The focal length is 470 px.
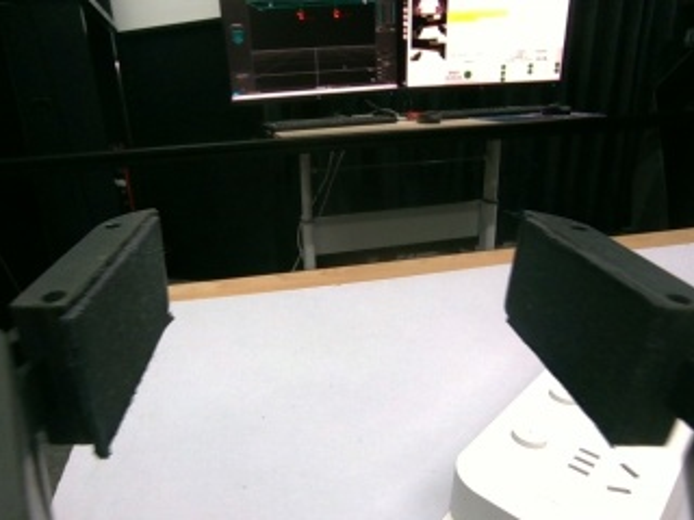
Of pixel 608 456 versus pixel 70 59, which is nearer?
pixel 608 456

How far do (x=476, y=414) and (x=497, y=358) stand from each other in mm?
71

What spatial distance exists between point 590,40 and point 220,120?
5.870 feet

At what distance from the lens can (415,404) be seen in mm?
292

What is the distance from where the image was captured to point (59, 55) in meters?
1.26

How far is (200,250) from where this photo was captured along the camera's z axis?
218.5 cm

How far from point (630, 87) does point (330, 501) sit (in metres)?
2.76

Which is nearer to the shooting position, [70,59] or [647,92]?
[70,59]

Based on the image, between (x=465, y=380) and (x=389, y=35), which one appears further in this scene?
(x=389, y=35)

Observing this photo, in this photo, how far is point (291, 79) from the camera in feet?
5.59

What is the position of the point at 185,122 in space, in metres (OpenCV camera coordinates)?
(-0.707, -0.602, 1.998)

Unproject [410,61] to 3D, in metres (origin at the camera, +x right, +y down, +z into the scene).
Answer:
(0.239, -0.754, 1.815)

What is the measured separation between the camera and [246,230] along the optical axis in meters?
2.16

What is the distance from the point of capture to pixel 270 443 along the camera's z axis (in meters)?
0.26

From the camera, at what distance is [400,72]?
5.984ft

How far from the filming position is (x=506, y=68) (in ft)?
6.14

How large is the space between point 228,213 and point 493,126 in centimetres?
128.8
